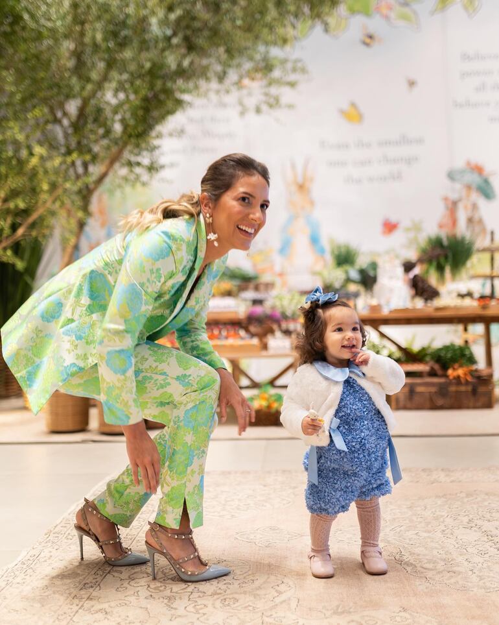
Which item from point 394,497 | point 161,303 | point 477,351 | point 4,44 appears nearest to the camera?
point 161,303

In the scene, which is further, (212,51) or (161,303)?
(212,51)

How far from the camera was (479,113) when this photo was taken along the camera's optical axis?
8.86 meters

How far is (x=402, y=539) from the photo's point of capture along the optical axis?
2.89 meters

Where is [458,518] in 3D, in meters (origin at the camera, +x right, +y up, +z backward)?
(0.85, -0.84, -3.13)

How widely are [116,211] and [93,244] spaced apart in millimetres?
498

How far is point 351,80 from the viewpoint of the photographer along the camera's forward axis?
9102 mm

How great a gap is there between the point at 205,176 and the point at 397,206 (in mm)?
6744

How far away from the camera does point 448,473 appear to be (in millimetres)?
4016

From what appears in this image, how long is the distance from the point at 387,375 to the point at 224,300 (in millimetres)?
4815

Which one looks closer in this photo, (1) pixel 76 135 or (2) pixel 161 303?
(2) pixel 161 303

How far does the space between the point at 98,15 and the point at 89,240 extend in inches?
110

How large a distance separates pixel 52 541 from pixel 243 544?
0.74 metres

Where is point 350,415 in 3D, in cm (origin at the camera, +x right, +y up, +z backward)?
(34, -34, -256)

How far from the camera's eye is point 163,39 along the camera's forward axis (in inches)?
316

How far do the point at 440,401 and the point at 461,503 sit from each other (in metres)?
3.15

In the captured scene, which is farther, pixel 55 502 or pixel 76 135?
pixel 76 135

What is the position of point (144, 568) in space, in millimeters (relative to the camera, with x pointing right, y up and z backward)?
(-357, -872, -2623)

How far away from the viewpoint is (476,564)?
2.55 meters

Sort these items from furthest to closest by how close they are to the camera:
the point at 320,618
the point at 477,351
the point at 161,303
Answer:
the point at 477,351 > the point at 161,303 > the point at 320,618

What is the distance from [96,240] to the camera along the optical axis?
943 centimetres

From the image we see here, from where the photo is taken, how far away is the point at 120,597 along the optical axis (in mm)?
2334

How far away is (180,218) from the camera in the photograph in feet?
8.31
